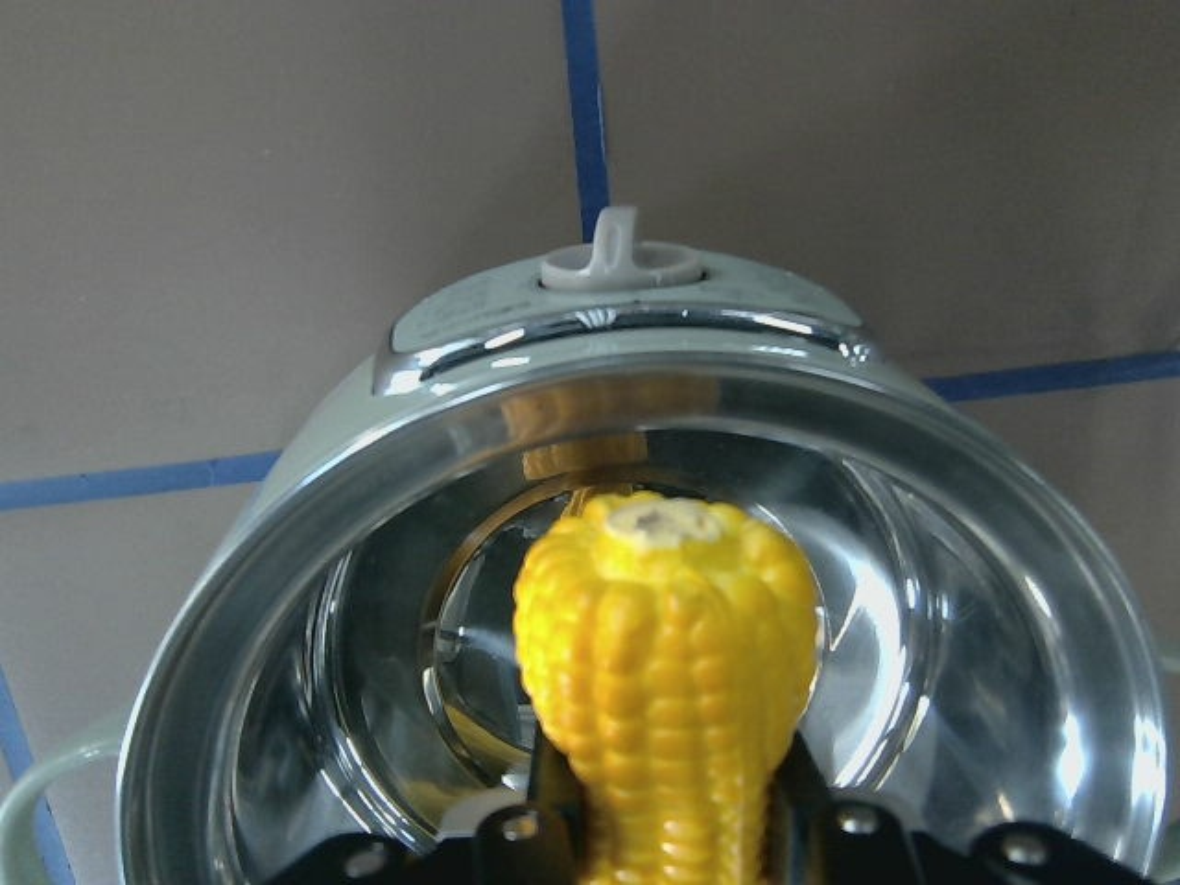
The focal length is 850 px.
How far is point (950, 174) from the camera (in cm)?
29.0
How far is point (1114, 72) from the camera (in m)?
0.284
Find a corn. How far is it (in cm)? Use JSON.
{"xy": [666, 625], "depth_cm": 12.5}
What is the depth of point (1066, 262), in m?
0.301
